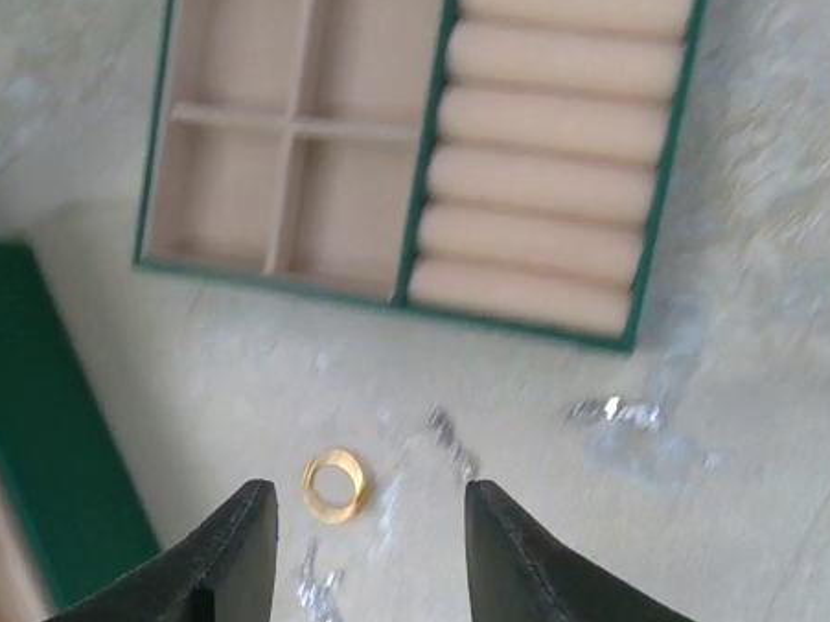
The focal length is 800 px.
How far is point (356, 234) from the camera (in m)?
0.254
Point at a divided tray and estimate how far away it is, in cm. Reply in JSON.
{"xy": [418, 115], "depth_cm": 24.5}
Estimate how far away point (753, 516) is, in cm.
23.2
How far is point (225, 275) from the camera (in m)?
0.250
